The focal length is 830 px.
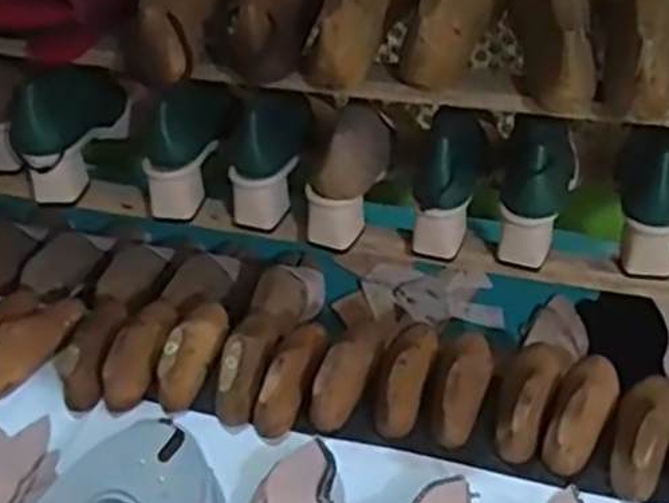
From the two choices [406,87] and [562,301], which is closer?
[406,87]

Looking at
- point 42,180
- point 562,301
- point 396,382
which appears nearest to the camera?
point 396,382

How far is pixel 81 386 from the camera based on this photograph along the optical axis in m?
0.84

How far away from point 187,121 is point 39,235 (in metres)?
0.45

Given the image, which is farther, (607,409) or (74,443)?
(74,443)

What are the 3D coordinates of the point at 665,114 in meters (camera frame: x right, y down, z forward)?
(0.259, -0.107, 0.630)

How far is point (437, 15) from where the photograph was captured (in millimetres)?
654

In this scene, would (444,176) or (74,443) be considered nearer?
(444,176)

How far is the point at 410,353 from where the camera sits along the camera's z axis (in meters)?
0.79

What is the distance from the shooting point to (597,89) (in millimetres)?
643

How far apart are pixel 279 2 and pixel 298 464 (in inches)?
15.72

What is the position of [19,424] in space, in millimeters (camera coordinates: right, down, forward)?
(-319, 175, 864)

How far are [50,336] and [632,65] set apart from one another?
2.127 feet

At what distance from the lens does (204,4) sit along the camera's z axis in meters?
0.73

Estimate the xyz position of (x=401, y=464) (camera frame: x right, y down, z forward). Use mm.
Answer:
(63, 198, 773)

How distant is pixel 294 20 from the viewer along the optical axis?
72.2cm

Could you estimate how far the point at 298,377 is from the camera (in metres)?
0.81

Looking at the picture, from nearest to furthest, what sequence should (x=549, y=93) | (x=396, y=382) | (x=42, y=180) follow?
(x=549, y=93), (x=396, y=382), (x=42, y=180)

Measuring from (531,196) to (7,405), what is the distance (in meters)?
0.57

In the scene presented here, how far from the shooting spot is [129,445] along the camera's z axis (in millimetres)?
717

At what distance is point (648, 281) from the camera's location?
2.546 ft

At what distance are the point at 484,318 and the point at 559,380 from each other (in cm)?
29.4

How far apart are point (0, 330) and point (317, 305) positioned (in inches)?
14.96
